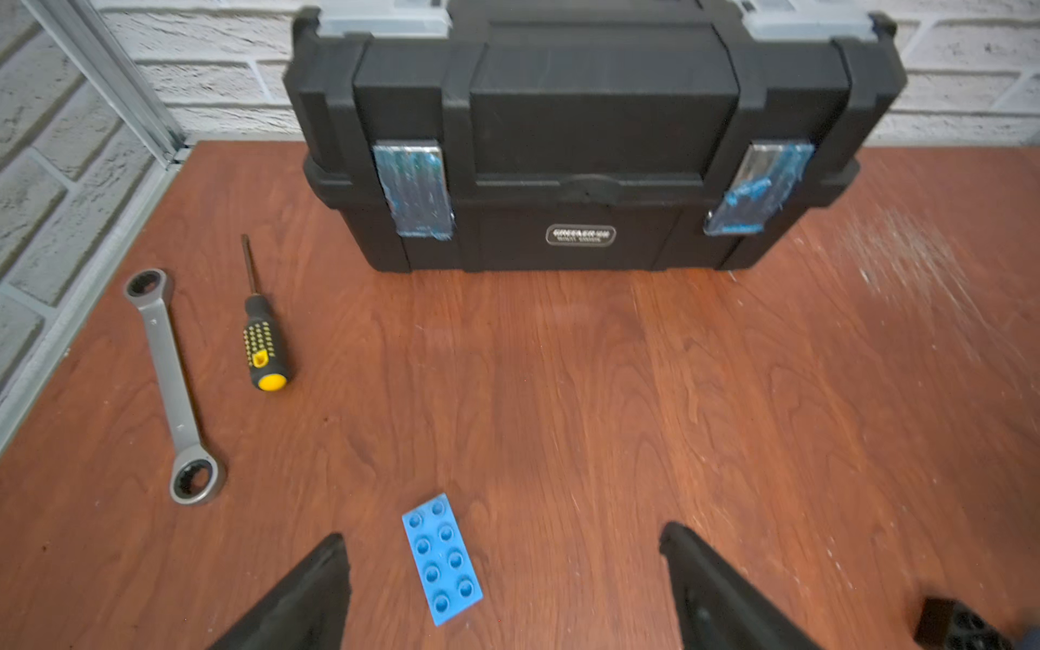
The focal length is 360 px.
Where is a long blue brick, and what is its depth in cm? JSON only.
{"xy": [442, 559], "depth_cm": 22.9}
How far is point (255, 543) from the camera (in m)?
0.25
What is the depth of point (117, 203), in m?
0.42
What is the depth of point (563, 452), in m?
0.28
